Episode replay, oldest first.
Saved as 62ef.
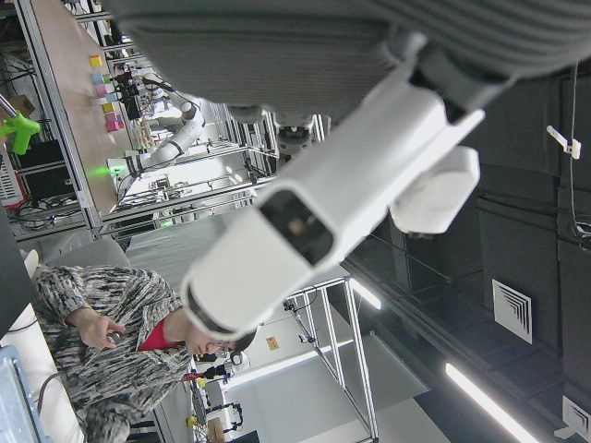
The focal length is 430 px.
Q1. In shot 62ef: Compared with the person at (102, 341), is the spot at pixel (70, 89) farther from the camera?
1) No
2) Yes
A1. 2

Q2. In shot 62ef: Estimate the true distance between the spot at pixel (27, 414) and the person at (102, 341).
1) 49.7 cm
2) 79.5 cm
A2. 1

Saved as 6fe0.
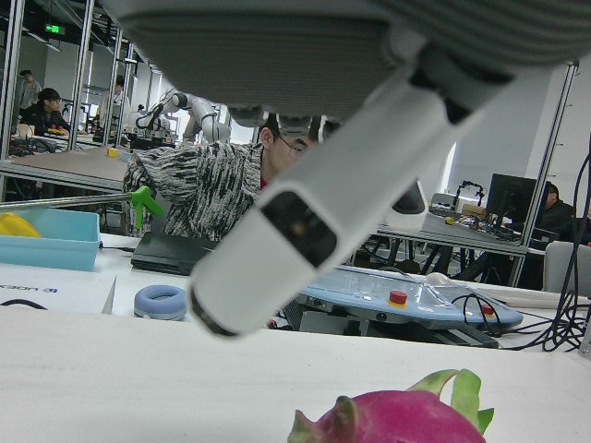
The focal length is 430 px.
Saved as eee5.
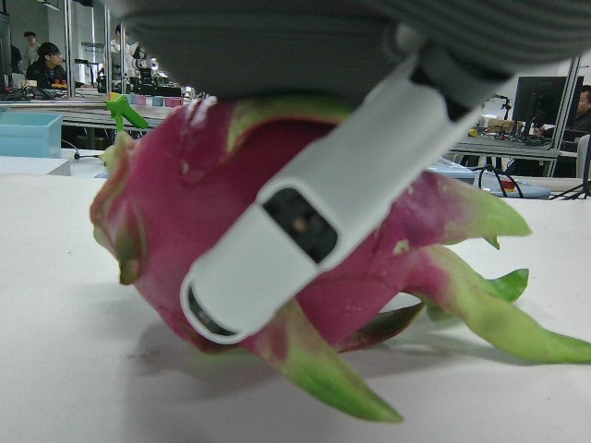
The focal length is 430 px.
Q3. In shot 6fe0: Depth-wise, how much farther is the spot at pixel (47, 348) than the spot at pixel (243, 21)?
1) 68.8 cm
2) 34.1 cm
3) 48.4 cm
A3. 2

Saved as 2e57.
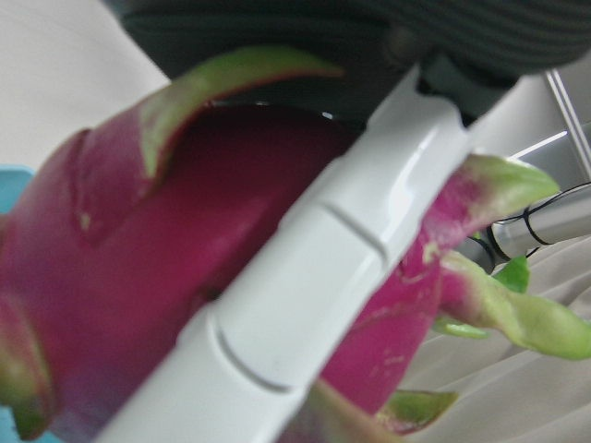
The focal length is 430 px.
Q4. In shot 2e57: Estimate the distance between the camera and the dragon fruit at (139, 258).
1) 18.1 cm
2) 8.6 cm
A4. 2

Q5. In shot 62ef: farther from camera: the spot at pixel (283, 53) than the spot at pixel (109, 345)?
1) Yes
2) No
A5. 2

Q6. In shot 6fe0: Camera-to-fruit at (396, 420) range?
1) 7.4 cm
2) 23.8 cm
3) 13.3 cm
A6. 2

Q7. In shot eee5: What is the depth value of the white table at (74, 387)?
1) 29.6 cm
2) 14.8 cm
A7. 2

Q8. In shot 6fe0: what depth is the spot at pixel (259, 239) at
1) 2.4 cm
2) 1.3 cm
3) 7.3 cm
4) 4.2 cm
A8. 3

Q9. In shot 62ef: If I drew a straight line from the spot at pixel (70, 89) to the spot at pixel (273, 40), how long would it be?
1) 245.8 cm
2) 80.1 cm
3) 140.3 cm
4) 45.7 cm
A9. 1

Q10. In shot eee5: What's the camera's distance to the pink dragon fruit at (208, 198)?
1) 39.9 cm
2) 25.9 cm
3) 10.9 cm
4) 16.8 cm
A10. 3

